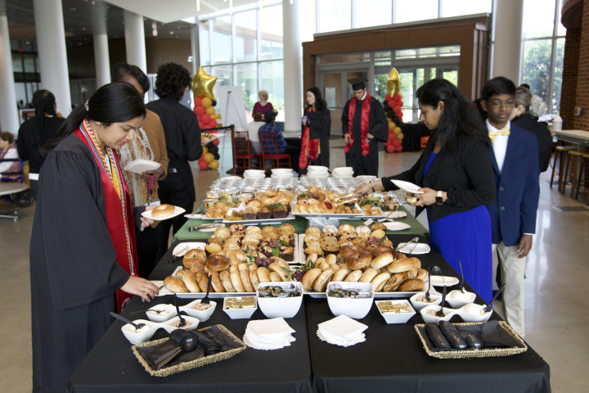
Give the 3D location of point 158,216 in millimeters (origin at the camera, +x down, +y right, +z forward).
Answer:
(88, -595, 1985)

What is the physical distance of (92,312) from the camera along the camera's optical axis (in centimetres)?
163

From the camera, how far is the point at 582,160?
22.0ft

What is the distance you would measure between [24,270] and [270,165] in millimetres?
4804

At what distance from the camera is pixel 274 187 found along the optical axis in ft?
11.9

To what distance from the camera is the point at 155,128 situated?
3150 millimetres

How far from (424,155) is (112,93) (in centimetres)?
160

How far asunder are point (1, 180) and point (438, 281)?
6.82 meters

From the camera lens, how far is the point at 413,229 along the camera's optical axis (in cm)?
262

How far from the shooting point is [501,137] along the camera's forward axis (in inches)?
97.6

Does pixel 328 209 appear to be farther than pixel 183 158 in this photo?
No

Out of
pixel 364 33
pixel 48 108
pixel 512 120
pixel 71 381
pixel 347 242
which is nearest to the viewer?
pixel 71 381

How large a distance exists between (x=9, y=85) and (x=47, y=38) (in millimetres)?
4365

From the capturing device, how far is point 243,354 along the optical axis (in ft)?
4.19

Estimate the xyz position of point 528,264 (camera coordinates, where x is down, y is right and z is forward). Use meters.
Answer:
(0.63, 2.14, 4.16)

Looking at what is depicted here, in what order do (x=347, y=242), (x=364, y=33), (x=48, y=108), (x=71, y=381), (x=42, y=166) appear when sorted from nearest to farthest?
1. (x=71, y=381)
2. (x=42, y=166)
3. (x=347, y=242)
4. (x=48, y=108)
5. (x=364, y=33)

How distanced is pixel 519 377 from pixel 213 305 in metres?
0.93

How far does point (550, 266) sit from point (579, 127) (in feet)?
14.7

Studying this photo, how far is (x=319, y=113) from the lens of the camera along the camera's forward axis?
6812mm

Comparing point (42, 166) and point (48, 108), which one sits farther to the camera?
point (48, 108)

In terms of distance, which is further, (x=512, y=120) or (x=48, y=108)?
(x=48, y=108)

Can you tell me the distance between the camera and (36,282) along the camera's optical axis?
1.65 metres

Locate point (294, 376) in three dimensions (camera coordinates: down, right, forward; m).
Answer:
(0.46, 0.00, 1.17)
